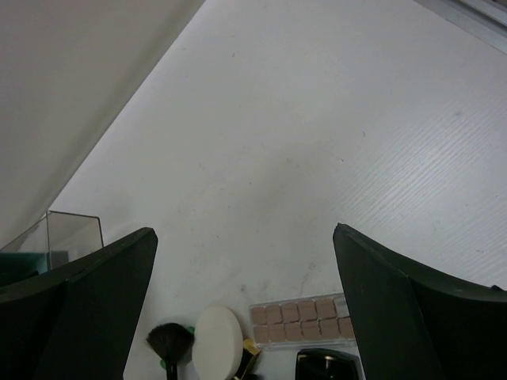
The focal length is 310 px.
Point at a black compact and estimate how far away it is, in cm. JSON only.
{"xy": [315, 363], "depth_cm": 31.7}
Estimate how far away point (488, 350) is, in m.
0.06
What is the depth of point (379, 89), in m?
0.35
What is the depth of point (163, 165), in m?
0.52
